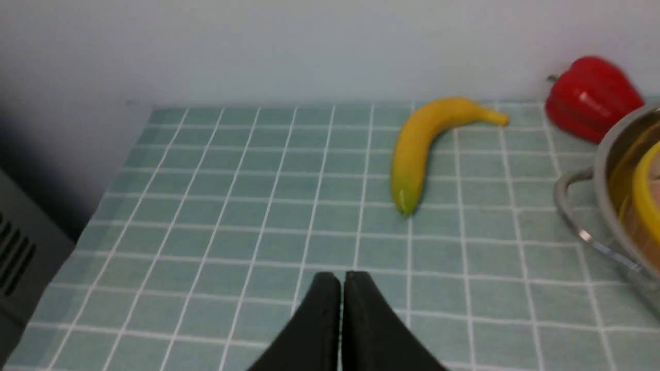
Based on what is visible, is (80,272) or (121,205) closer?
(80,272)

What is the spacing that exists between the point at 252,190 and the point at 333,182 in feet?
0.28

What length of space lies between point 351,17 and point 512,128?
0.687ft

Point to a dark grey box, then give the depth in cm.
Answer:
(20, 257), 60.7 cm

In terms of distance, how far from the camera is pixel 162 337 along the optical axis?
391 mm

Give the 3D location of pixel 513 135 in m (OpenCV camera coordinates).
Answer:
(0.194, -0.059, 0.499)

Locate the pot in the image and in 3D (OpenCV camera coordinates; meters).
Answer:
[603,170], at (0.210, -0.016, 0.362)

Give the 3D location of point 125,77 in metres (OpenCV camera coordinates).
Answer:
(-0.256, -0.142, 0.579)

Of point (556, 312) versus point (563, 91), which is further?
point (563, 91)

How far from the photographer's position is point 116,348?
0.39m

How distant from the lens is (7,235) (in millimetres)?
587

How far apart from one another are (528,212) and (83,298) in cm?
41.5

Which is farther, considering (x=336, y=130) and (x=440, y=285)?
(x=336, y=130)

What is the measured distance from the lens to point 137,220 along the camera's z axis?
1.582 ft

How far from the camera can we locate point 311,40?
1.682ft

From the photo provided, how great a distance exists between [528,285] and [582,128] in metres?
0.19

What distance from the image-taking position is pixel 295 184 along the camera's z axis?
0.49 metres

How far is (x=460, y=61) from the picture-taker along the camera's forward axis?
515 mm

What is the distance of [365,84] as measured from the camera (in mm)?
553
